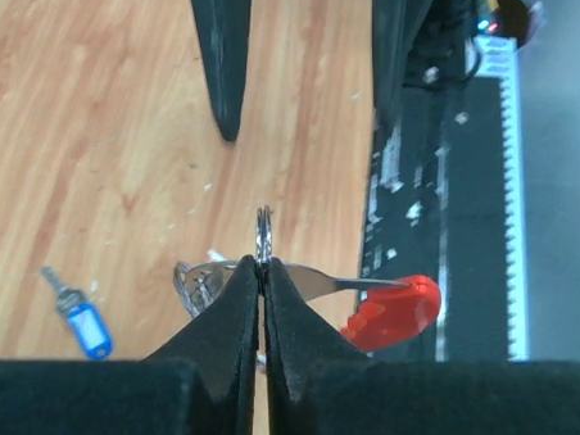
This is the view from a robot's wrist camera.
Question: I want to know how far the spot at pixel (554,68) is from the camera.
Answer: 54.4cm

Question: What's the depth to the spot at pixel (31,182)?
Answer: 48.0cm

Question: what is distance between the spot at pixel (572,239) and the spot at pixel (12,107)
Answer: 51.8cm

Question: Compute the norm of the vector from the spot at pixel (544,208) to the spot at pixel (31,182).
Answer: 44.9cm

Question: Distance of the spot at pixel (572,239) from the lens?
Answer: 47.5cm

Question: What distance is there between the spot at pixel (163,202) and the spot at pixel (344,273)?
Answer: 16.6cm

